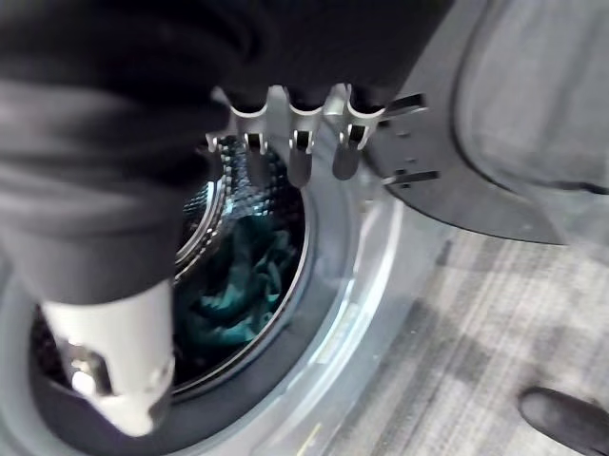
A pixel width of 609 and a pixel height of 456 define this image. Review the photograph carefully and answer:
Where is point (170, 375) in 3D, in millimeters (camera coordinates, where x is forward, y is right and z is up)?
(87, -37, -38)

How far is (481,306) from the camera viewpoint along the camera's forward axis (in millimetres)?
547

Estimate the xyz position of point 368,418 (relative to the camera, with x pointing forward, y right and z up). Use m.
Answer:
(0.554, 0.131, -0.322)

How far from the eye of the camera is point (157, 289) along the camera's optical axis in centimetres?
6.9

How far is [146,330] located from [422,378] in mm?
585

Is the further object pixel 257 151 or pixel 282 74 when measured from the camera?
pixel 257 151

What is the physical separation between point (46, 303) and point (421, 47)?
0.106 meters

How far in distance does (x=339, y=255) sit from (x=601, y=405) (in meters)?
0.476

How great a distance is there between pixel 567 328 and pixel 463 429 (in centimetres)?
24.2

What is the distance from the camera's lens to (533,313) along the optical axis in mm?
517

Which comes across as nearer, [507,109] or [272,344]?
[507,109]

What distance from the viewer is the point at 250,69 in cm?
6.4

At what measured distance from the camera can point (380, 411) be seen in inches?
21.67

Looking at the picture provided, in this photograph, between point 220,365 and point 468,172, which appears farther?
point 220,365

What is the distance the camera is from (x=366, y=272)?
416 millimetres

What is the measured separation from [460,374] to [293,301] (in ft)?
1.100

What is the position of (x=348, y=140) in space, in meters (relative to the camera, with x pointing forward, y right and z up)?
(0.143, 0.024, 0.051)

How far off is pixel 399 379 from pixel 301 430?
0.687ft

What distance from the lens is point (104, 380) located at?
0.240ft

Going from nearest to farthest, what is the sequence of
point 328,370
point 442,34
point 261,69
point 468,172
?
point 261,69
point 442,34
point 468,172
point 328,370

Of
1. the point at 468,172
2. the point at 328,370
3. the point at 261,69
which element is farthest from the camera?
the point at 328,370

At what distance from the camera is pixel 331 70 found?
7.2 centimetres

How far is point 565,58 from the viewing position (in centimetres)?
16.0
